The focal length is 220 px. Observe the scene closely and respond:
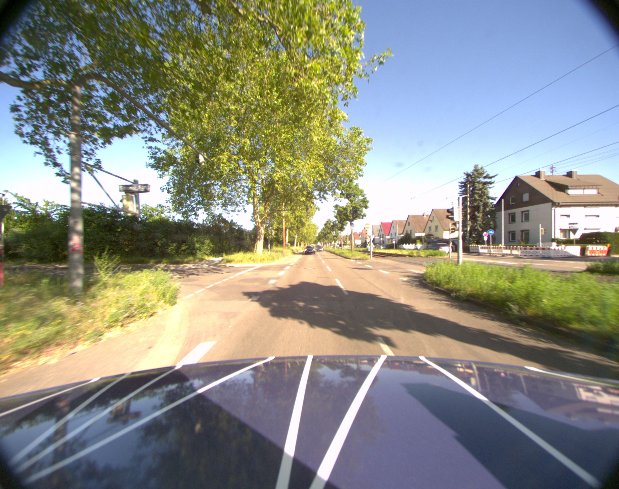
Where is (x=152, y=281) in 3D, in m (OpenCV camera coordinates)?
(-4.62, 1.00, 6.33)

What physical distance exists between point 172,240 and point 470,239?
4014cm

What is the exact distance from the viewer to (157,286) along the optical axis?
588cm

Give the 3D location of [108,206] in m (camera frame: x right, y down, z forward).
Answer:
(-4.88, -0.98, 5.23)

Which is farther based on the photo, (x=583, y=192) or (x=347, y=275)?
(x=583, y=192)

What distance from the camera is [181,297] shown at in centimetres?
693

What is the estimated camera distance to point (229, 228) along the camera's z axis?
81.6 ft

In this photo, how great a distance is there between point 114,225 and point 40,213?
5823mm

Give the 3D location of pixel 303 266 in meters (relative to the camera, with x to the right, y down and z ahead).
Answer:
(-0.52, 1.47, 16.24)

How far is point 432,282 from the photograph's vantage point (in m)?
7.53

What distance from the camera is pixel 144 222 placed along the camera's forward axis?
1731 centimetres

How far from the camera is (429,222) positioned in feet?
187

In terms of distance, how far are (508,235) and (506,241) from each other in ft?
3.38

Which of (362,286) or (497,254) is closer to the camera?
(362,286)

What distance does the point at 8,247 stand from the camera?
14693 mm

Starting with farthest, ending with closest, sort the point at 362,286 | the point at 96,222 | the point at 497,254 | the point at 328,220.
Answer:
the point at 328,220, the point at 497,254, the point at 96,222, the point at 362,286

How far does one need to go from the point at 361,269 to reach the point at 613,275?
10.8 metres

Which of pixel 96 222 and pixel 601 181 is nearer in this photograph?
pixel 96 222

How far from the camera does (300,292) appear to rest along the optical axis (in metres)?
7.59

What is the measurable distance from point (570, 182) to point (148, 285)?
48449 mm

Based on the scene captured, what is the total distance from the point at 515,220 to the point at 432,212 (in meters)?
23.1

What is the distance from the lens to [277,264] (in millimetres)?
18747

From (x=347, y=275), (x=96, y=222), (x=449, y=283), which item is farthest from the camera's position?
(x=96, y=222)
